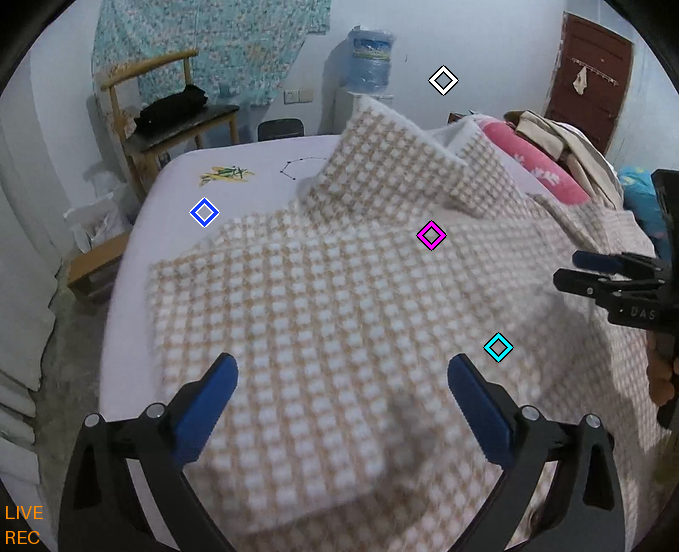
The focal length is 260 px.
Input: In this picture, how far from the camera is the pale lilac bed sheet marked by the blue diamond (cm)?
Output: About 22.6 centimetres
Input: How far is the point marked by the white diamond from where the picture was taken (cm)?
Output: About 124.3 centimetres
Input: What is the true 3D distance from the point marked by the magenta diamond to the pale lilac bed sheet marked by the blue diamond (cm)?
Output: About 21.0 centimetres
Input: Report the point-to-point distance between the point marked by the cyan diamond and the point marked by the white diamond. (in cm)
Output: About 188.3 centimetres
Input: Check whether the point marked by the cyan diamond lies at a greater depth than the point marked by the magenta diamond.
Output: No
